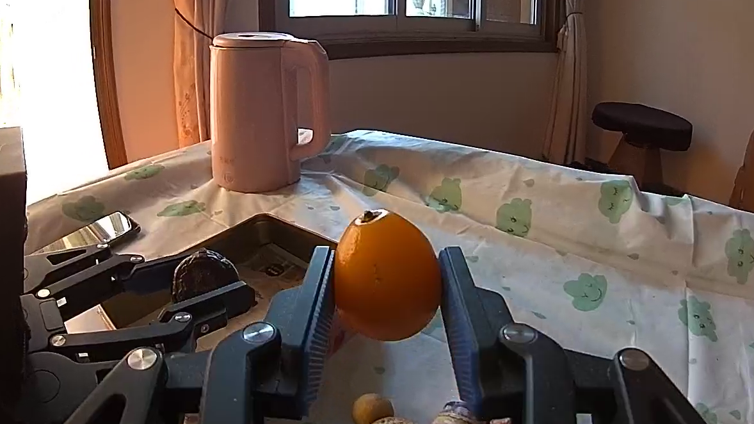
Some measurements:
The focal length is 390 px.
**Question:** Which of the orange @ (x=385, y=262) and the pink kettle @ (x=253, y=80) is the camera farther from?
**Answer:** pink kettle

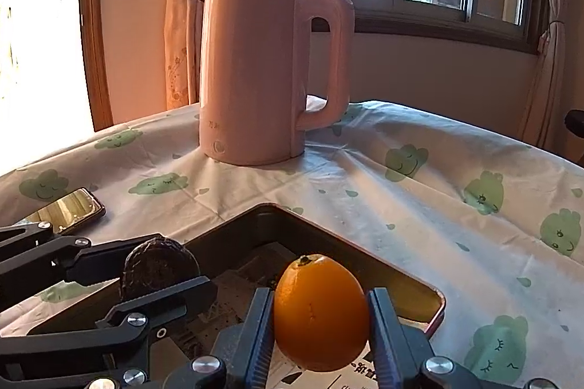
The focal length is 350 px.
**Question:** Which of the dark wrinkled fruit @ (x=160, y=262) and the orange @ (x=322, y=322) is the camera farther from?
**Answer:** dark wrinkled fruit

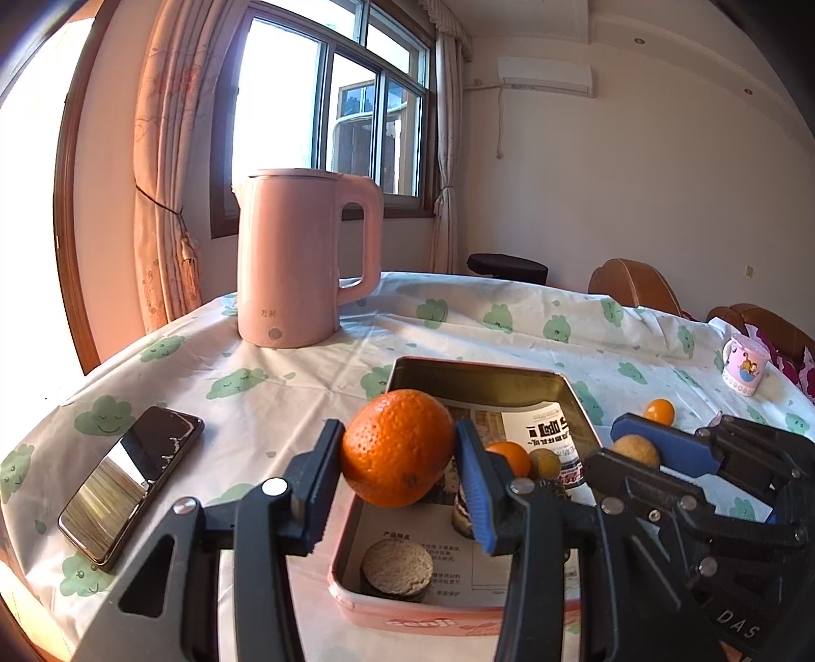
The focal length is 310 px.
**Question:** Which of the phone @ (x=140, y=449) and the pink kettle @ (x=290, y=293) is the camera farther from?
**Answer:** pink kettle

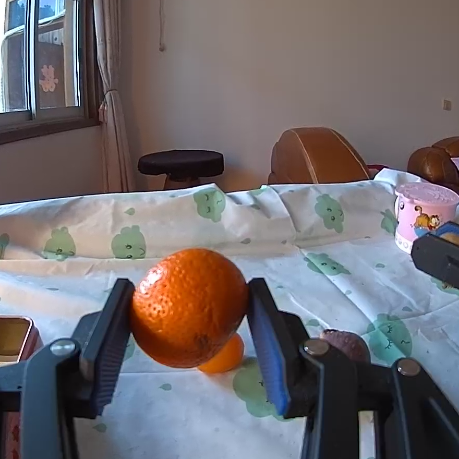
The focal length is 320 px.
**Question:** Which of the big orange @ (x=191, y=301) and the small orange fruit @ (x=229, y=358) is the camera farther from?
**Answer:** small orange fruit

